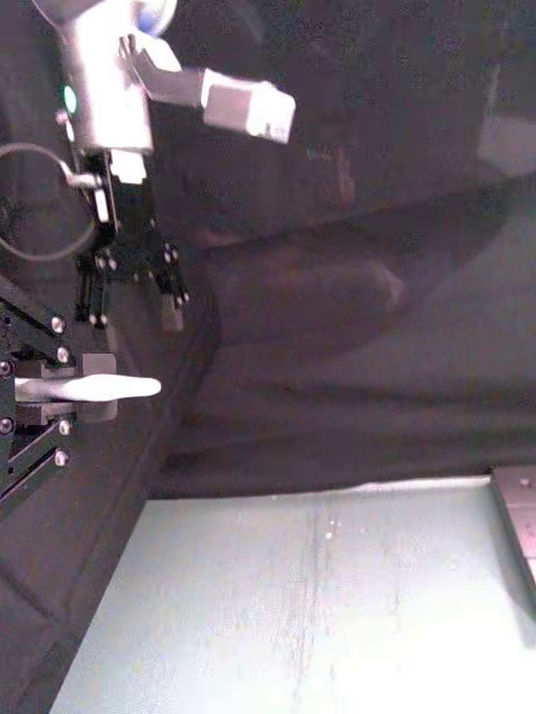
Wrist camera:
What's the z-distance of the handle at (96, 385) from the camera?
14.0 cm
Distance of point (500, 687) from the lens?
55.7 cm
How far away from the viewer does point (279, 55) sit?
68.9 cm
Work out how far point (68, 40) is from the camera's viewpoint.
30.7 cm
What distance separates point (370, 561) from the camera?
73.6 cm
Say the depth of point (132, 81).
31.6 cm
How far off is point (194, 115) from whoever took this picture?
75.8 cm
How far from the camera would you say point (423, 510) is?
79.4 cm
